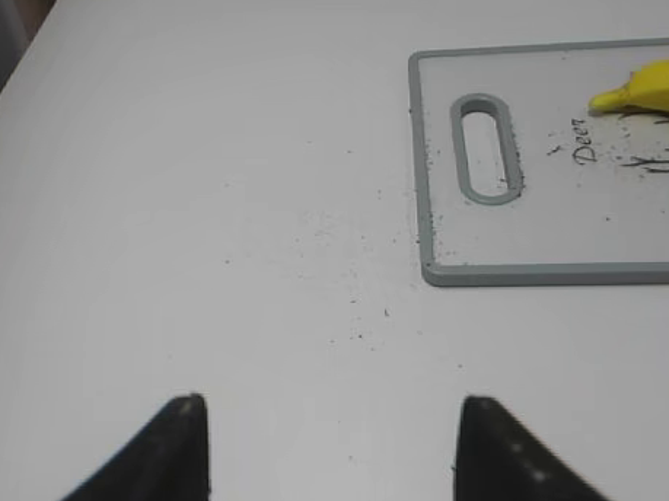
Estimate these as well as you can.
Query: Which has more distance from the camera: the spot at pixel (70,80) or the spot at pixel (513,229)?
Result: the spot at pixel (70,80)
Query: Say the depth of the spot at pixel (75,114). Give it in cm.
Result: 54.9 cm
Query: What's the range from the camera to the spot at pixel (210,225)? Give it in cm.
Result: 46.3 cm
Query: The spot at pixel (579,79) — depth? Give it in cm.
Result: 52.4 cm
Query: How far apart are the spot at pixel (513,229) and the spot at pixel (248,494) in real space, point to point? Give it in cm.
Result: 21.9 cm
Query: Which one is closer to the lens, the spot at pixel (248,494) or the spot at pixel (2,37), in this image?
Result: the spot at pixel (248,494)
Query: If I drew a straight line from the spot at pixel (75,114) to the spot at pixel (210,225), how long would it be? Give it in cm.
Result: 17.1 cm
